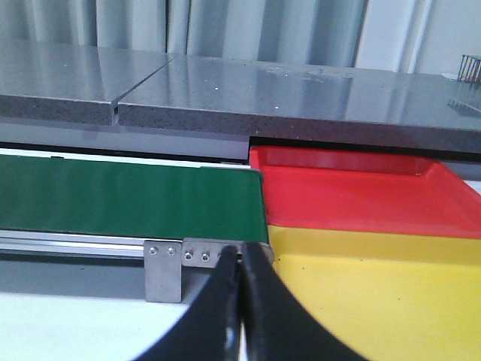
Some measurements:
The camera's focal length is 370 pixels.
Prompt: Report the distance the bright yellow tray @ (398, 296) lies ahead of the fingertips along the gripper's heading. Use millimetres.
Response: 208 millimetres

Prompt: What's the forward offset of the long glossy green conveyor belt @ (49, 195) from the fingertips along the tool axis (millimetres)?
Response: 243 millimetres

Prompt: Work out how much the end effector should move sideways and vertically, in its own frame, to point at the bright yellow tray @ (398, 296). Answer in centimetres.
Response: 15.5 centimetres to the right and 17.6 centimetres down

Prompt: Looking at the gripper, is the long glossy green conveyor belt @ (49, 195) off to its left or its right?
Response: left

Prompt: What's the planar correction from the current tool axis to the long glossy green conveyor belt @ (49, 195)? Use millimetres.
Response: 194 millimetres to the left and 82 millimetres down

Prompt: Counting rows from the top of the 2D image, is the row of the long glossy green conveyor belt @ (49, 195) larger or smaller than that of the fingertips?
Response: smaller

